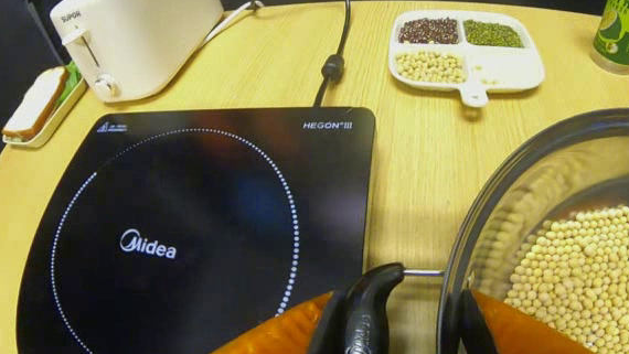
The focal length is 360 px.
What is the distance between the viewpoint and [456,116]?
0.877 ft

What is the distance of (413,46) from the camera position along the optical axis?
1.046ft

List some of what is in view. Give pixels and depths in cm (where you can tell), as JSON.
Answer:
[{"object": "divided bean tray", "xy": [465, 50], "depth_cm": 30.1}, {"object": "black induction cooktop", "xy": [194, 232], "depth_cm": 19.5}, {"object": "white toaster", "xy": [139, 17], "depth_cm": 30.1}, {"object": "small dish", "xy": [55, 121]}, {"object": "power cable", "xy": [331, 66]}]

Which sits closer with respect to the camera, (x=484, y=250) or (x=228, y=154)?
(x=484, y=250)

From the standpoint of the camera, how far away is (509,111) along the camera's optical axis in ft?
0.844

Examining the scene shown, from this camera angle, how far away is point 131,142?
256mm

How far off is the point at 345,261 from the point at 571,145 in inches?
5.27

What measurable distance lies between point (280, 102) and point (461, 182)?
184mm

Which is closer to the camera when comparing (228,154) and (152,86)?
(228,154)

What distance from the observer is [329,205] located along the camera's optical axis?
190 millimetres

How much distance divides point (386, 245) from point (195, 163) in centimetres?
13.8

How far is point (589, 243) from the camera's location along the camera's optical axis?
15.9cm

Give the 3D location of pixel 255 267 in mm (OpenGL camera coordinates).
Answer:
(-32, -52, -176)

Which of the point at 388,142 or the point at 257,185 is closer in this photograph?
the point at 257,185

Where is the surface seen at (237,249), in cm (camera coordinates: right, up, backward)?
(-4.3, -4.4, -18.4)

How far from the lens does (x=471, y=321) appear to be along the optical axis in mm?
101

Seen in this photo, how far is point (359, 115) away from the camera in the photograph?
0.749ft

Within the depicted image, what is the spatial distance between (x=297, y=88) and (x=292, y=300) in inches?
9.19
